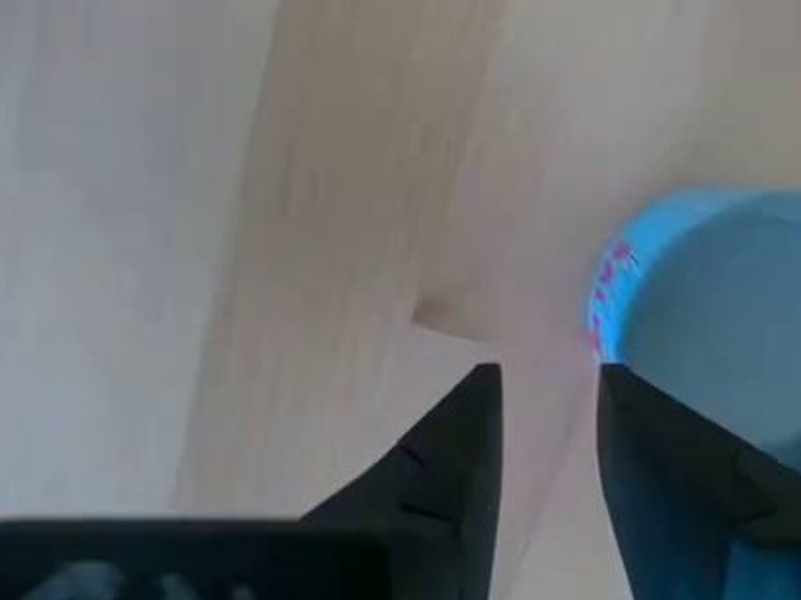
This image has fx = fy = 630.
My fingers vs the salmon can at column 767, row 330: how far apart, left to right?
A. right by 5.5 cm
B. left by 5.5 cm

A

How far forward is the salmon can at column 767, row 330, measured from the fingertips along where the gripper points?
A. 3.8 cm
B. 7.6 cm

A

